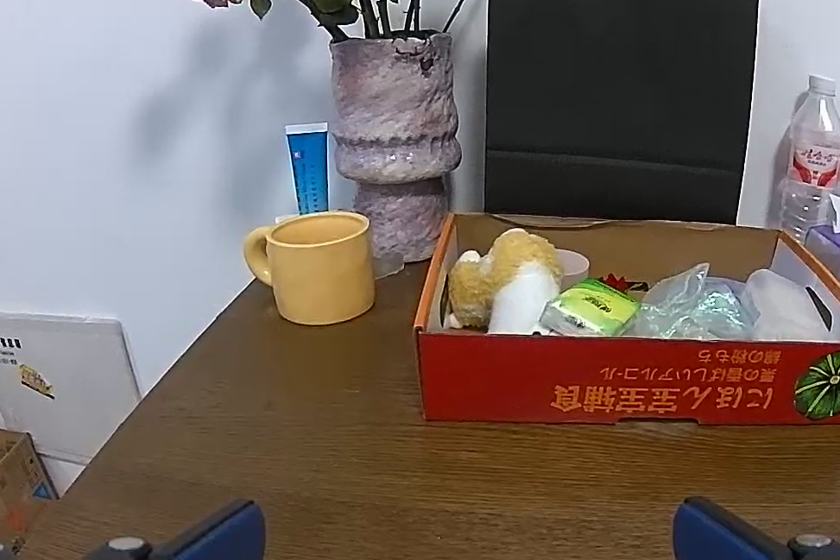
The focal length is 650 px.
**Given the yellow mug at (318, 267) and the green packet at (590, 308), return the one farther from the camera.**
yellow mug

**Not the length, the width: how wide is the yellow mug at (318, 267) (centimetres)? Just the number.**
9.1

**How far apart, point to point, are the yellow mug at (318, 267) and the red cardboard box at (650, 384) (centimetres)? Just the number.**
29.2

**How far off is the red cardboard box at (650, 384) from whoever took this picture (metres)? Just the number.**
0.411

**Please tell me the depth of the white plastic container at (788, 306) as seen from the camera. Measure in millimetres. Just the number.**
468

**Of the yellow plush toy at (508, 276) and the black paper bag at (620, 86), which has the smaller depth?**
yellow plush toy

